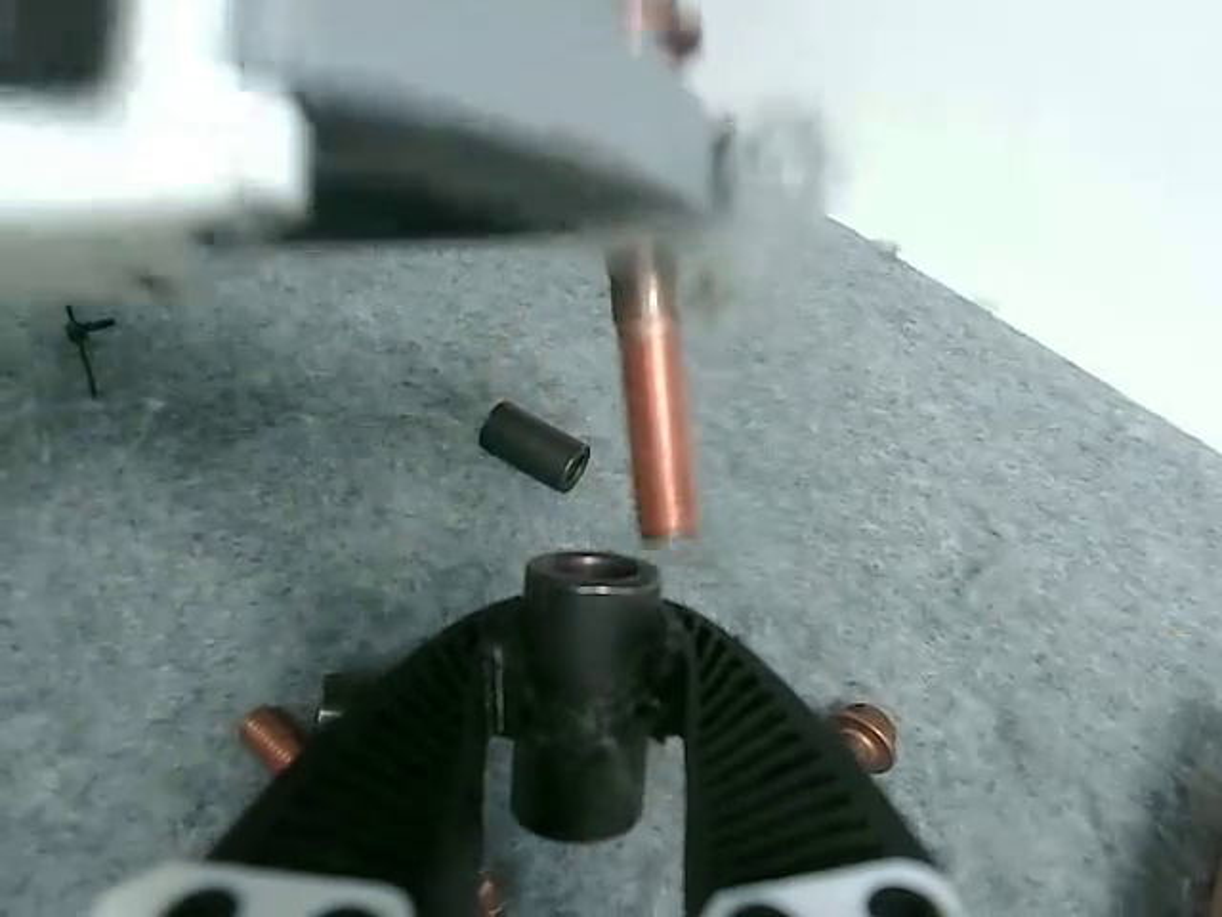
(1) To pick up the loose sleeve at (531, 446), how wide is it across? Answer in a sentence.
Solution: In reality, the loose sleeve at (531, 446) is 1.8 centimeters wide.
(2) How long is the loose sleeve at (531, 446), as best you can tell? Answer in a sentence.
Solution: End to end, the loose sleeve at (531, 446) spans about 3.6 centimeters.
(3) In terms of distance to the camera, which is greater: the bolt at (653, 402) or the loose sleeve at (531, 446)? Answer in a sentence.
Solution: Comparing the loose sleeve at (531, 446) and the bolt at (653, 402), the more distant object is the loose sleeve.
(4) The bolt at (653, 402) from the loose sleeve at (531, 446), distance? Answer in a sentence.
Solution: The real-world distance between the bolt at (653, 402) and the loose sleeve at (531, 446) is approximately 16.6 centimeters.
